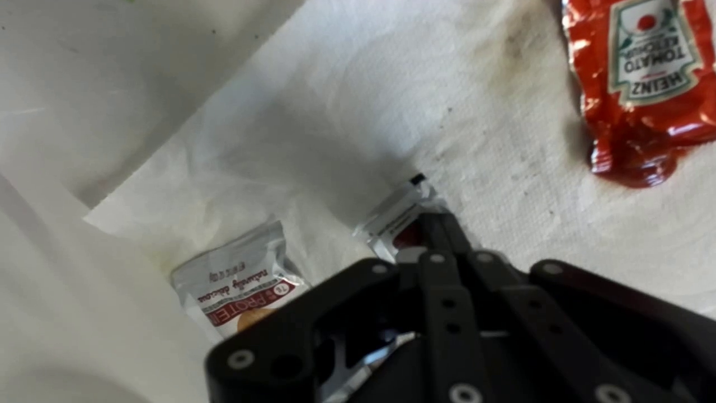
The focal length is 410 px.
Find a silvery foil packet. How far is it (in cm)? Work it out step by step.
Pixel: (238, 279)
Endpoints: (221, 246), (254, 309)
Size in pixels = √((254 − 221)² + (309 − 246)²) = 71 px
Real size ≈ 3.3 cm
Depth = focal length × real size / size in pixels = 410 × 3.3 / 71 = 19.1 cm
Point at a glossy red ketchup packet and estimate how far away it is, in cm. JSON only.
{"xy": [648, 67], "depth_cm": 13.3}
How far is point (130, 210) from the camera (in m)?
0.187
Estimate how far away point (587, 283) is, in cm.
11.3
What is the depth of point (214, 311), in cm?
19.5
